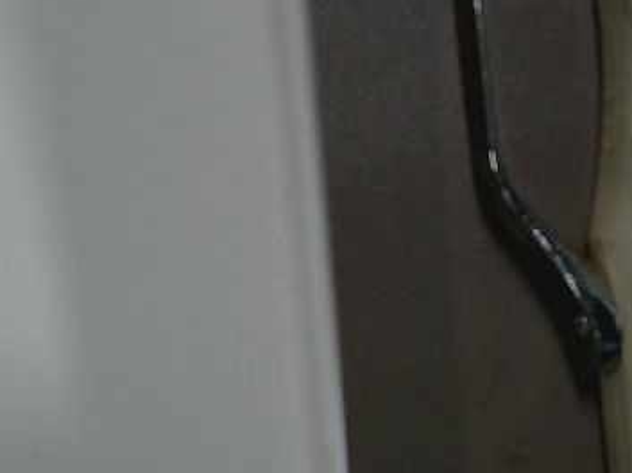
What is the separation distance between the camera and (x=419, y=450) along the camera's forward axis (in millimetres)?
148

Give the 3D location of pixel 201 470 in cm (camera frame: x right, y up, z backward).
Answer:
(-2.1, -4.3, -14.7)

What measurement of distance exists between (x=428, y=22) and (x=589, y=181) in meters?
0.04

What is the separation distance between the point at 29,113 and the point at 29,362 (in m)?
0.04

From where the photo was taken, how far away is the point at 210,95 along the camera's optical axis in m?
0.15

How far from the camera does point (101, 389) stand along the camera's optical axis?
14.7 cm

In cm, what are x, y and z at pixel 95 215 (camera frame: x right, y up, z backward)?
(-3.9, 0.4, -14.7)

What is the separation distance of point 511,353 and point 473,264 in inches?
0.68

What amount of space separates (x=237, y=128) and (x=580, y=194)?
6.1 cm

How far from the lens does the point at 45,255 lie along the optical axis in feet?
0.48

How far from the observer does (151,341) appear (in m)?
0.15

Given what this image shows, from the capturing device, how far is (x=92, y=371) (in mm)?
147

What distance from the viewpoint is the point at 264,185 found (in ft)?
0.48

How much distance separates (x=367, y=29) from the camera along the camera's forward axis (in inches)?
5.81

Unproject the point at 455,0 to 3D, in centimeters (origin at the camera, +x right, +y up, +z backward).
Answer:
(2.4, 4.0, -14.8)

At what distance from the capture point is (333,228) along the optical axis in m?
0.15
